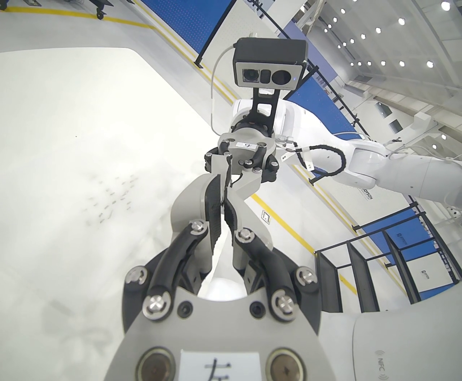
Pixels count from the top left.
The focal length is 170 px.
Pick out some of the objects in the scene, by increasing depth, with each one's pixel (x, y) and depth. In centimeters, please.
1. black silver camera: [275, 64]; 14.8 cm
2. black metal rack: [327, 274]; 194.3 cm
3. blue partition panel: [194, 21]; 241.5 cm
4. blue partition panel: [310, 96]; 259.7 cm

